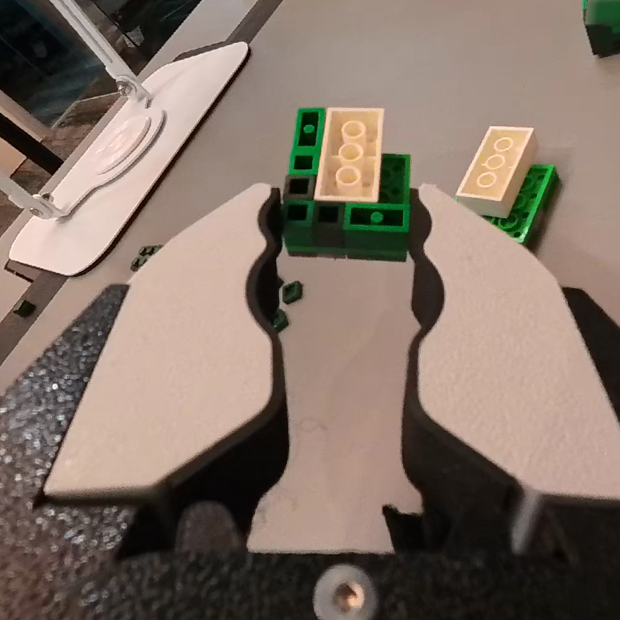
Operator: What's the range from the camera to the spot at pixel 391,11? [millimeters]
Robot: 301 millimeters or so.
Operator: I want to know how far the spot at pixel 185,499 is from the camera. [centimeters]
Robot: It's roughly 6.9 centimeters from the lens.
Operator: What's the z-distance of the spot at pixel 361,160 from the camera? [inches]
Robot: I'd estimate 5.3 inches.
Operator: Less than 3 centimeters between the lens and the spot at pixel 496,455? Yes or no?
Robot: No.
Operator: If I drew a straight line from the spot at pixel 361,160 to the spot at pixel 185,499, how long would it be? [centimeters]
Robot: approx 9.5 centimeters
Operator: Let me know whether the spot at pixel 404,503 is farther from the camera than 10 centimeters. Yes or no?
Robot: Yes.
